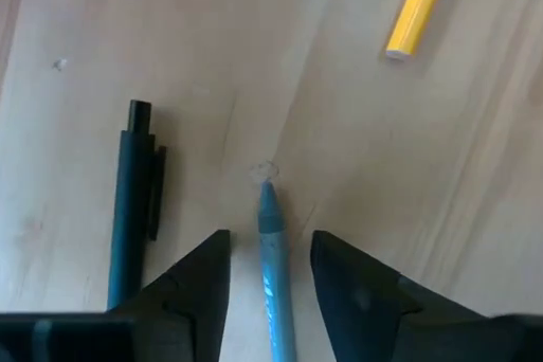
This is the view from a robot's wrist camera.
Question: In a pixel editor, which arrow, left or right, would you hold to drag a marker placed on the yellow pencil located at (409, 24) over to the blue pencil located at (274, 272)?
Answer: Left

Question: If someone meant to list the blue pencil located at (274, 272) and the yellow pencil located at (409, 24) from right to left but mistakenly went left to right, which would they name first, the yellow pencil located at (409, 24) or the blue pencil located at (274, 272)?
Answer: The blue pencil

